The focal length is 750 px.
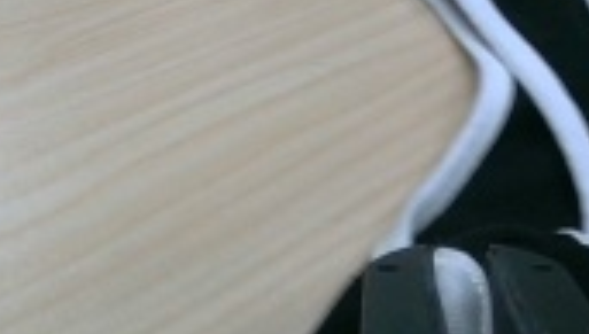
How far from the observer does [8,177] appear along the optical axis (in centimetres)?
23.1

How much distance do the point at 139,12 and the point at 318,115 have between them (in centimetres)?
8.4

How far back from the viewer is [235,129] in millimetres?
247

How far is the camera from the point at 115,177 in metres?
0.231

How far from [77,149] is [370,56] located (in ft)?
0.346

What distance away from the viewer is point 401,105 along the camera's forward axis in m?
0.258

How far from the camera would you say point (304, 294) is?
0.202 m

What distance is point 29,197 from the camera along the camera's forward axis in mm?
225

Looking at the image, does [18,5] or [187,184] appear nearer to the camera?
[187,184]

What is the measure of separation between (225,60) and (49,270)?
0.100 metres

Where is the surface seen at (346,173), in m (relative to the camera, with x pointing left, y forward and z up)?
(-0.017, 0.234, -0.002)

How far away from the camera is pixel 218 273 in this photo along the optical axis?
0.678ft

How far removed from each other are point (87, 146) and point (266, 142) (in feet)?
0.177

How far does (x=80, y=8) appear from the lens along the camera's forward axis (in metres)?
0.291

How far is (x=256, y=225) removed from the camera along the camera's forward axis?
0.219 m

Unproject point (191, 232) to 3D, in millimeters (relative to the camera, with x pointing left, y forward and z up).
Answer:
(28, 216, -19)

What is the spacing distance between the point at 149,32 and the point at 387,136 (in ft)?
0.314

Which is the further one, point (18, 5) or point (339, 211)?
point (18, 5)

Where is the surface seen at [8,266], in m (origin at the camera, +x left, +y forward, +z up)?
(0.074, 0.208, -0.027)

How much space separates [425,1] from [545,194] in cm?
10.9

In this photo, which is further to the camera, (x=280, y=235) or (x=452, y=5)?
(x=452, y=5)
